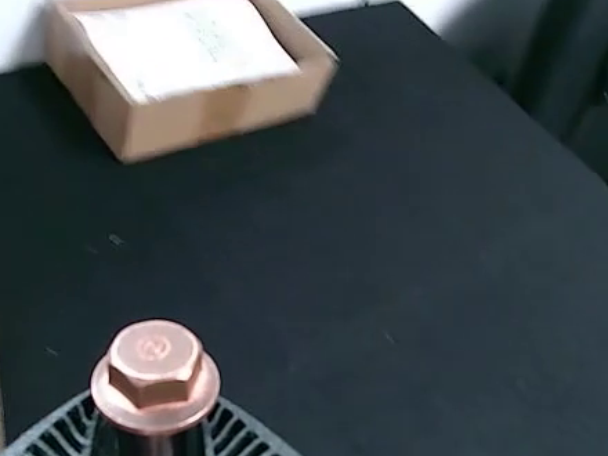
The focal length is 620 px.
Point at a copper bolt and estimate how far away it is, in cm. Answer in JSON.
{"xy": [155, 387], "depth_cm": 11.0}
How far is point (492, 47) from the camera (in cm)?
93.1
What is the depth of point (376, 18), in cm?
68.8
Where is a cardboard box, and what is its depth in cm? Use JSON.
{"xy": [136, 131], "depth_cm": 45.6}
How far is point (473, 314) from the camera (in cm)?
45.3
